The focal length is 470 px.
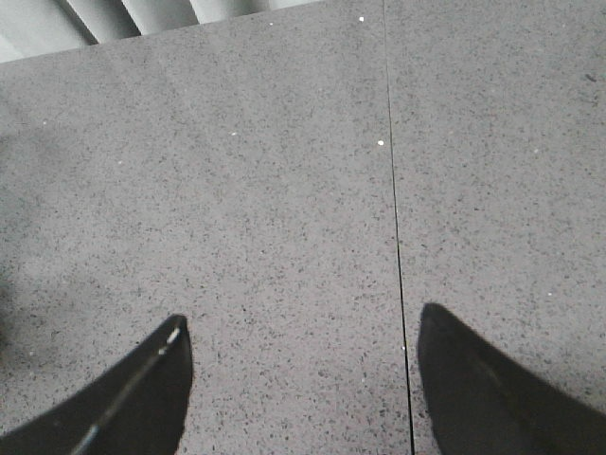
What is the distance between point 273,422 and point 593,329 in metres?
0.210

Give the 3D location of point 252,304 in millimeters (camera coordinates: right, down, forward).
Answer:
(-37, 68, 358)

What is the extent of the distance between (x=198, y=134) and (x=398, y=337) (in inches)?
11.46

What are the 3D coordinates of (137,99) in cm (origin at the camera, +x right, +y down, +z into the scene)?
(-18.7, -13.5, 54.0)

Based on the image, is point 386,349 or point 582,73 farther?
point 582,73

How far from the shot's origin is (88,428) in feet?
0.223

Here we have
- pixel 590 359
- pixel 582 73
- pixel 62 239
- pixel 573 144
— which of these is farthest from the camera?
pixel 62 239

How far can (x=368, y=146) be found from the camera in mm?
418

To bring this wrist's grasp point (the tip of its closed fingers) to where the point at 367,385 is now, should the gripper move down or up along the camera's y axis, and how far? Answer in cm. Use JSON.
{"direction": "down", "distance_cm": 7.8}

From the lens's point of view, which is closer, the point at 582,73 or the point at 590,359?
the point at 590,359

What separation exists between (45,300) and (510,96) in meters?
0.442

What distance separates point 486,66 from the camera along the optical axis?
437 millimetres

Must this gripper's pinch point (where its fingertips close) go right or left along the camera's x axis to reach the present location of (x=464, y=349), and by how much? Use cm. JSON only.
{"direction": "right", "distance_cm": 2.8}

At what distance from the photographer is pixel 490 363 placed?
0.275ft

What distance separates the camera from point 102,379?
8.3 centimetres

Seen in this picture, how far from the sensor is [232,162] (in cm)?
44.8

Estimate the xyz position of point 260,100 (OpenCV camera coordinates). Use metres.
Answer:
(-0.041, -0.122, 0.489)

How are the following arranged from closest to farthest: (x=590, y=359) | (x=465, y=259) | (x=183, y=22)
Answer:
(x=590, y=359), (x=465, y=259), (x=183, y=22)

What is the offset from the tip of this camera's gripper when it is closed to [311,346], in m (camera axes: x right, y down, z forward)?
(0.005, 0.059, 0.212)

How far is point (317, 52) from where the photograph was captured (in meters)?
0.509

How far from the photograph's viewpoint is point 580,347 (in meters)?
0.288

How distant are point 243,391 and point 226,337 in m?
0.042

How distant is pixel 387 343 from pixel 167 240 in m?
0.212

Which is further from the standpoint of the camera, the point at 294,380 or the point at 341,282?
the point at 341,282

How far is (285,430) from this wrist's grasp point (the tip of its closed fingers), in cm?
21.4

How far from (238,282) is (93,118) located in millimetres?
302

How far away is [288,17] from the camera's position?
0.558 metres
